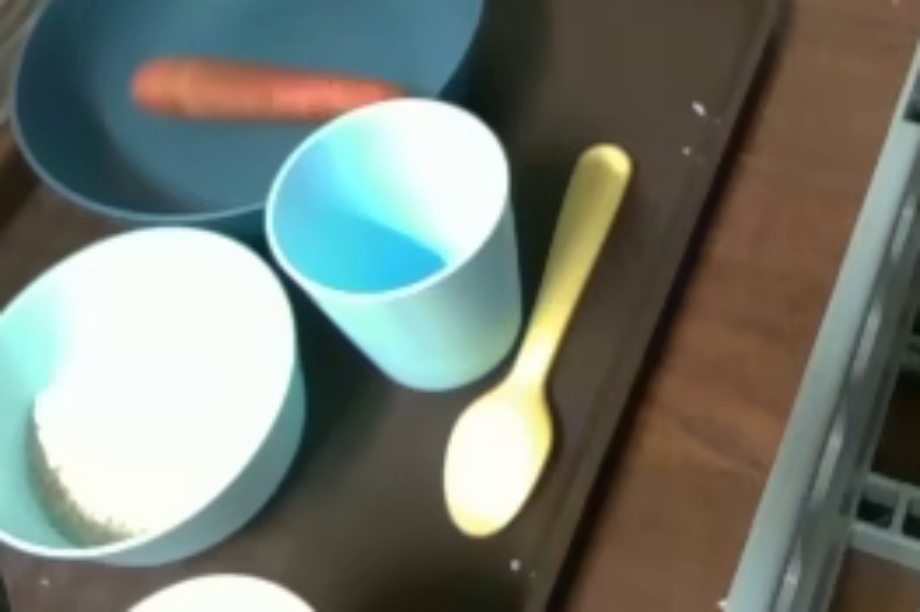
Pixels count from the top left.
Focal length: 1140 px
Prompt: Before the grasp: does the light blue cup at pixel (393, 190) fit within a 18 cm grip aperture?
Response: yes

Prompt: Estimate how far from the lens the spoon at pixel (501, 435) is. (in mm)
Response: 383 mm

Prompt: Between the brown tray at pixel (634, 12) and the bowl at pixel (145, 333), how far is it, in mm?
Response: 244 mm

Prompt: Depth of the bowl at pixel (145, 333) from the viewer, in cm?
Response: 41.6 cm

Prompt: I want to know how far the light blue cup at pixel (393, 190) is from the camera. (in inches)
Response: 15.4 in

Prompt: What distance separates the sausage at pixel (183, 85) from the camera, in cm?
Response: 49.3 cm

